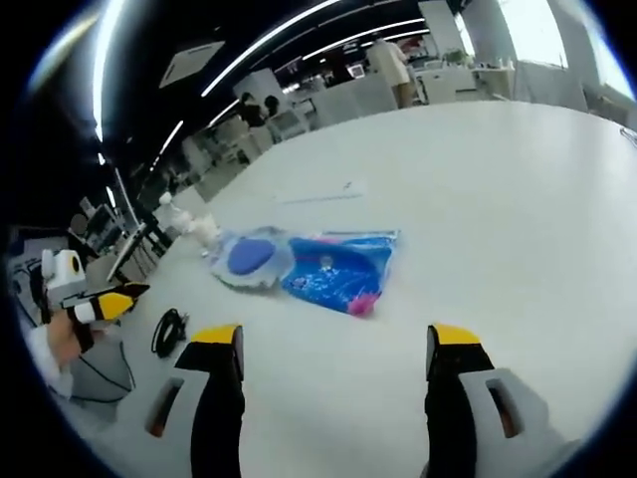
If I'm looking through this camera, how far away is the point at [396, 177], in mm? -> approximately 353 millimeters
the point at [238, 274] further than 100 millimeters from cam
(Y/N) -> Y
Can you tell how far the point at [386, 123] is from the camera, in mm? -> approximately 616 millimeters
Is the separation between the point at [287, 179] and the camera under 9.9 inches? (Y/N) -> N
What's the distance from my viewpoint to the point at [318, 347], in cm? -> approximately 19 centimeters
